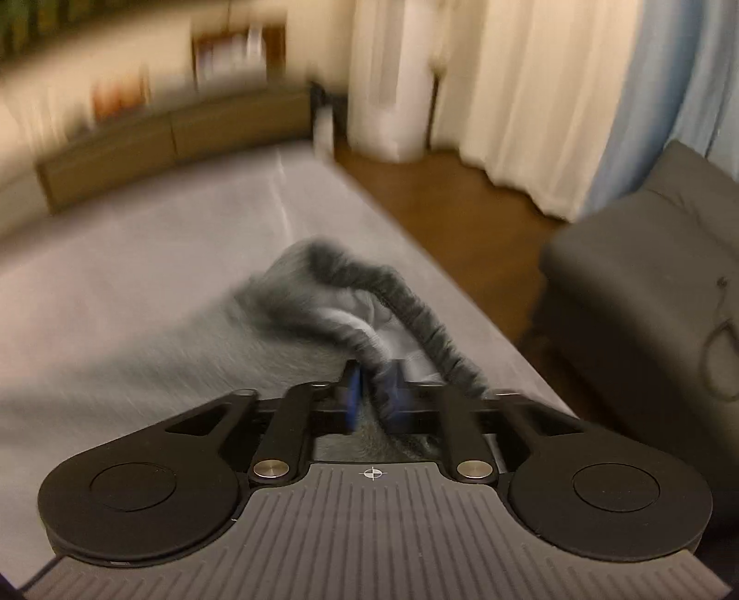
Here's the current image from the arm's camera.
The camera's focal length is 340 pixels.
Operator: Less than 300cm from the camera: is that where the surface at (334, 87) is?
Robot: yes
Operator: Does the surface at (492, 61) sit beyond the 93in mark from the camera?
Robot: no
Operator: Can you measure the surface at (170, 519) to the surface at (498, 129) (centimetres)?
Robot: approx. 165.2cm
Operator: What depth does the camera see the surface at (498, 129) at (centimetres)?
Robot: approx. 136.1cm
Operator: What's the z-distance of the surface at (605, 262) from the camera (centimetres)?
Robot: approx. 55.7cm
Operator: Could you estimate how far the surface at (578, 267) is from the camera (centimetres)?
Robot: approx. 57.8cm
